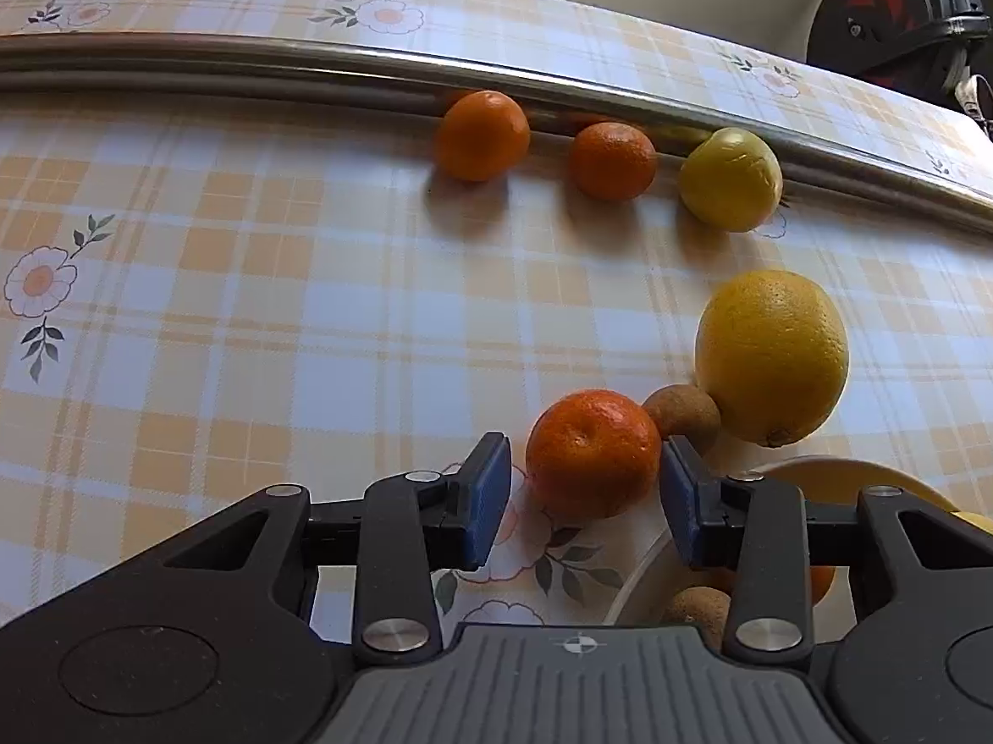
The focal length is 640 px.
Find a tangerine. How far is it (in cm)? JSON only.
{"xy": [482, 137], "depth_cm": 23.8}
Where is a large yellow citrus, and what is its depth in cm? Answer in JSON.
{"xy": [769, 332], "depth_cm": 19.6}
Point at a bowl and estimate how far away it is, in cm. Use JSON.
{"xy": [835, 481], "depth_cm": 19.8}
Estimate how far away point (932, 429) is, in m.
0.262
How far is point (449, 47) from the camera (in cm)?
31.2
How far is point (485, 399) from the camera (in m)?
0.201
